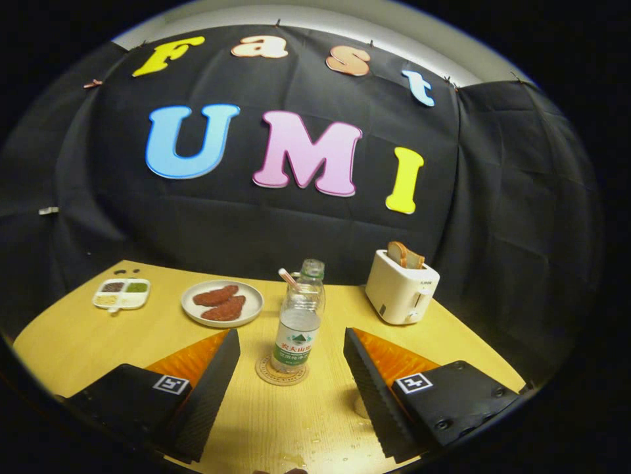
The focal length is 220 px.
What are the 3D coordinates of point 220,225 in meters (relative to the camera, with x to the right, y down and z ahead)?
(-0.300, -0.044, 0.637)

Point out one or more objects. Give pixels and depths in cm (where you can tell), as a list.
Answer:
- pink straw (287, 278)
- white toaster (401, 294): 45.9 cm
- round coaster (280, 378): 26.5 cm
- wooden table (87, 335)
- clear cup (317, 298)
- small divided dish (120, 294): 34.3 cm

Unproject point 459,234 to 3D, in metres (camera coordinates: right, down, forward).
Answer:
(0.727, -0.026, 0.912)

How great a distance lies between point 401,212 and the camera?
2.712ft

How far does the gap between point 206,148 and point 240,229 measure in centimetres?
32.5

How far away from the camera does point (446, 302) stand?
0.931 metres

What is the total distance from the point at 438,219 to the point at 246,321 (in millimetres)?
933

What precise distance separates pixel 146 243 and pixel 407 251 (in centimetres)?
82.3

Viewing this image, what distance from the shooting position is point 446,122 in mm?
809

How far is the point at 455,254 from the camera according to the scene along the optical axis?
3.035ft

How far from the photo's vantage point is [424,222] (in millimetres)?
879

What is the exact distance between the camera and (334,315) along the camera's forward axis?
0.516 m

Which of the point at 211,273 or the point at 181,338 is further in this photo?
the point at 211,273

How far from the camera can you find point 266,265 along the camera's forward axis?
0.713 metres

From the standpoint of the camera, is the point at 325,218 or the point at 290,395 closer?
the point at 290,395

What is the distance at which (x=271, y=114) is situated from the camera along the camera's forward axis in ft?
1.951

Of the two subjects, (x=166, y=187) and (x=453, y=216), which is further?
(x=453, y=216)

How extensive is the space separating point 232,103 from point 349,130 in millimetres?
420
